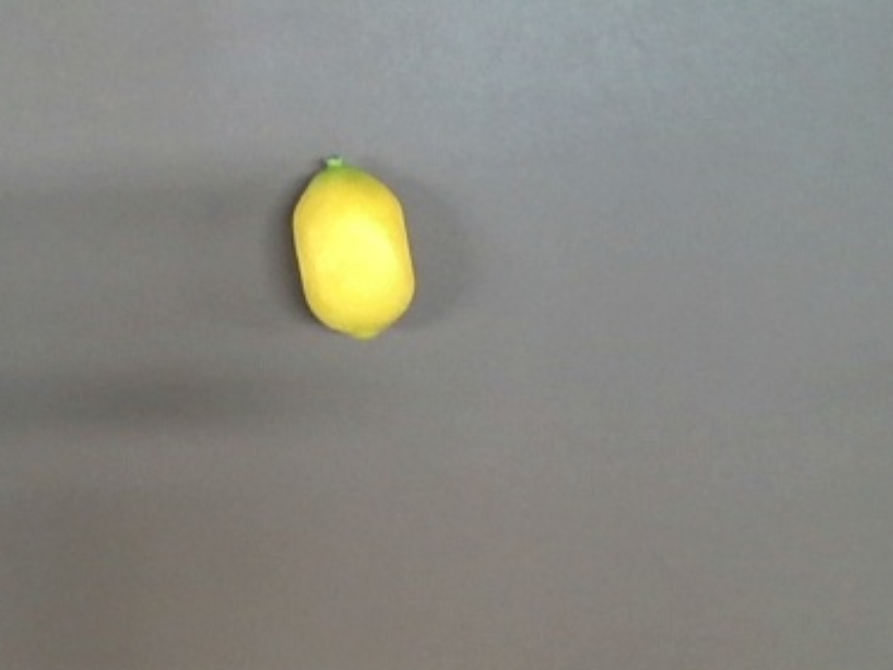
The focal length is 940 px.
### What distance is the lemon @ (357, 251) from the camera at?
45.3cm

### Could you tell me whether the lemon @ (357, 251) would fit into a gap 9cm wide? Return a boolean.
true

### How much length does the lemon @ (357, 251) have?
9.4cm

